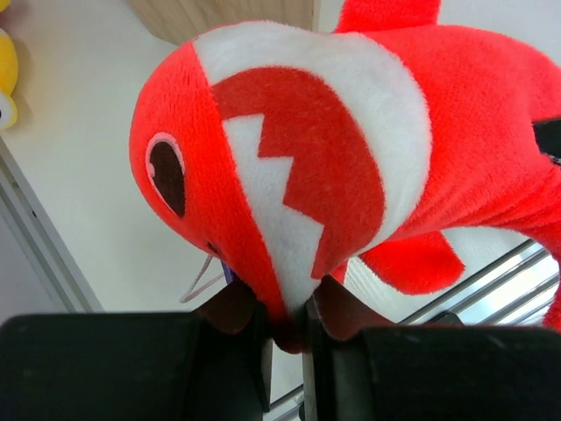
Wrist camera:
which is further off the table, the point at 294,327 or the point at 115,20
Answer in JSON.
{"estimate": "point at 294,327"}
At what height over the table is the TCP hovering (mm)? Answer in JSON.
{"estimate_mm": 228}
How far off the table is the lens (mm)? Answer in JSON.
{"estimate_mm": 378}
